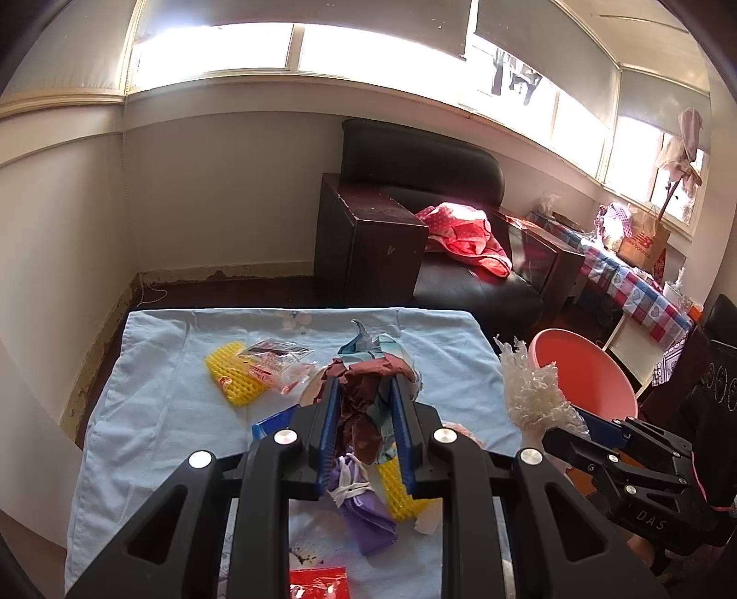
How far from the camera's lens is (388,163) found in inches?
40.21

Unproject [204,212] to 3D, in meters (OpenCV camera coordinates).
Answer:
(-0.729, -0.454, 1.080)

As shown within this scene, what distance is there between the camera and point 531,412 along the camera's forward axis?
151 mm

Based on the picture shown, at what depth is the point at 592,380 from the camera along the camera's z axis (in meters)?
0.385

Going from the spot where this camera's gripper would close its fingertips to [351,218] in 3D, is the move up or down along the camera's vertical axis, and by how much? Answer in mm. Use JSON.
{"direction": "up", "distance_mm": 254}

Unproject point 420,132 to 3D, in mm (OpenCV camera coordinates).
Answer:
(241, -793, 1054)

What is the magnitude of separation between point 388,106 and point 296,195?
58.0cm

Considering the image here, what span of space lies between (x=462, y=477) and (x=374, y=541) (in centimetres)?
17.1

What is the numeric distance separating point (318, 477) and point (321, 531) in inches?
6.79

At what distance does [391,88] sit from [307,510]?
4.390 feet

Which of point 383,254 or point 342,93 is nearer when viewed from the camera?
point 383,254

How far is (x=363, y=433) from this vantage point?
11.9 cm

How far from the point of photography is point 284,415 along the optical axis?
23.9 cm

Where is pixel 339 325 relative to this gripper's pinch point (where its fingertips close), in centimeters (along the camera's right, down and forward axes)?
(-3.6, -1.8, 25.7)

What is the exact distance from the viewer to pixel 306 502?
197mm

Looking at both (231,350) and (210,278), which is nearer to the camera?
(231,350)

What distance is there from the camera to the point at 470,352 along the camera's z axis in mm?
380

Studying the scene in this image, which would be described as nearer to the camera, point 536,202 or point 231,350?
point 231,350

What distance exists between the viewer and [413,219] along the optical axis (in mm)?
683

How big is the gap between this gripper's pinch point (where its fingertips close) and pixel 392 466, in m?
0.144

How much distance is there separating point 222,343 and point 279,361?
0.125 m

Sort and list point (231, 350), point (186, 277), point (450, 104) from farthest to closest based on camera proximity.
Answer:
point (186, 277) → point (450, 104) → point (231, 350)

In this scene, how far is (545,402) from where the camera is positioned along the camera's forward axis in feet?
0.489

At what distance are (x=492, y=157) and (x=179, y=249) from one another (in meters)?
1.615

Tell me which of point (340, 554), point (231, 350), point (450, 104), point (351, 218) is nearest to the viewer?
point (340, 554)

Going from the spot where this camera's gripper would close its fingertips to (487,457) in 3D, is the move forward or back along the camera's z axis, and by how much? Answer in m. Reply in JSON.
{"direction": "back", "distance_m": 0.059}

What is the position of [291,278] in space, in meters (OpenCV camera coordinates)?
(-0.385, -0.179, 1.428)
